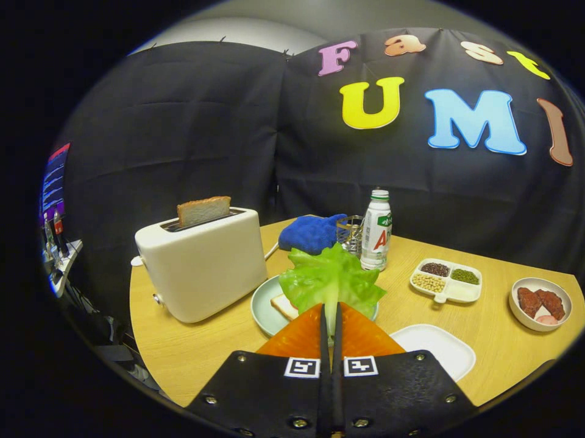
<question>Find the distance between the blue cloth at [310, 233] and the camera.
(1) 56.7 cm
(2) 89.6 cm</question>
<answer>1</answer>
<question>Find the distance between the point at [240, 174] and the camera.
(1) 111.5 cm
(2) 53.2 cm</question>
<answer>1</answer>
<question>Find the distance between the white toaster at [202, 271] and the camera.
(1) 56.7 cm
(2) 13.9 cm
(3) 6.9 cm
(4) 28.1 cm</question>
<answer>4</answer>
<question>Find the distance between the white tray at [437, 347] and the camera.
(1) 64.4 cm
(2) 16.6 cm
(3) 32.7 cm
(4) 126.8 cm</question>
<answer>2</answer>
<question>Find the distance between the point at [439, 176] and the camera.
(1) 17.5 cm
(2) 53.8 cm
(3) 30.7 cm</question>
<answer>2</answer>
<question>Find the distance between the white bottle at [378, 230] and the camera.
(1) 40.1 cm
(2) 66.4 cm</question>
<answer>1</answer>
